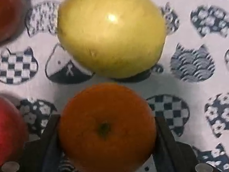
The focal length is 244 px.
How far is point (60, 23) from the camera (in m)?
0.165
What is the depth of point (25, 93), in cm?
19.2
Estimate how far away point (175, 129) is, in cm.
17.8
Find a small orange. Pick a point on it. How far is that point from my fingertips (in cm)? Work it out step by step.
Where the fingertips would meet: pixel (109, 128), depth ~ 12.9 cm
Small orange: pixel (108, 130), depth ~ 8.9 cm
Ahead = object depth - fingertip depth = 8.9 - 12.9 = -4.0 cm
Right of the fingertips ~ -0.1 cm
Down from the fingertips ~ -1.1 cm
Total distance = sqrt(ahead**2 + right**2 + down**2) = sqrt((-4.0)**2 + (-0.1)**2 + (-1.1)**2) = 4.1 cm
